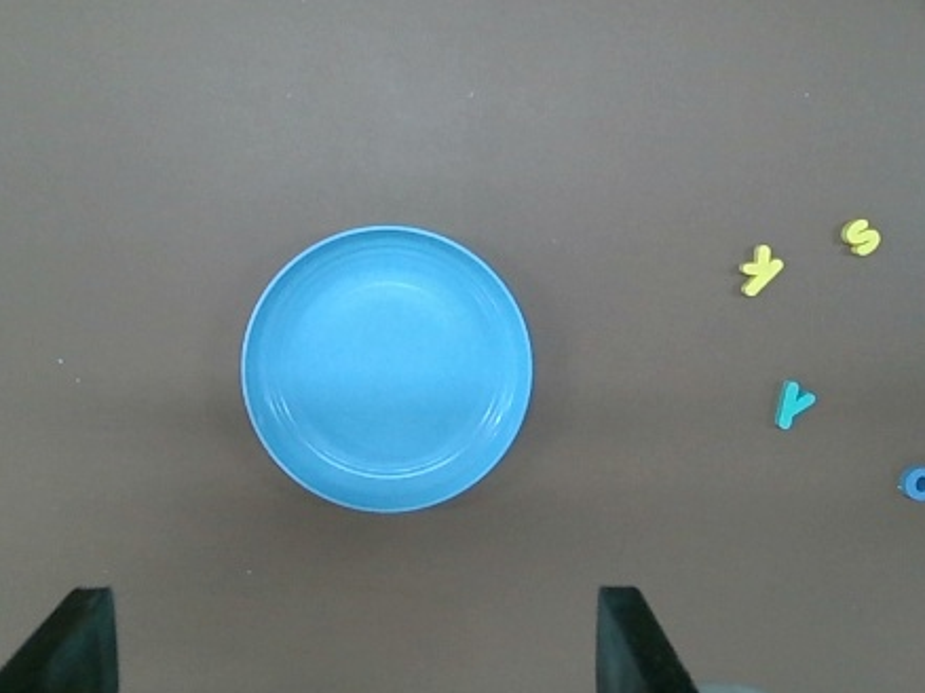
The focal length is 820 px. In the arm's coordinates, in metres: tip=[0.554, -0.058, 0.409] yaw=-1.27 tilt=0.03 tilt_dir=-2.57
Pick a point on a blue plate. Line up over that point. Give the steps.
Blue plate: pixel (387, 341)
Going straight down, the gripper lands at: (390, 317)
Error right in the image: about -0.002 m
Error up in the image: about -0.017 m
Image right, in the arm's axes = (cos(yaw), sin(yaw)) = (cos(-1.27), sin(-1.27)) = (0.296, -0.955)
Image up, in the arm's axes = (-sin(yaw), cos(yaw)) = (0.955, 0.296)
Move = error right * image right + error up * image up = -0.002 * (0.296, -0.955) + (-0.017) * (0.955, 0.296) = (-0.017, -0.003) m
Target = tip + move = (0.554, -0.058) + (-0.017, -0.003) = (0.537, -0.061) m
Distance to move = sqrt((-0.017)^2 + (-0.003)^2) = 0.017 m
Already lined up (within 0.02 m)? 0.017 < 0.02, so yes
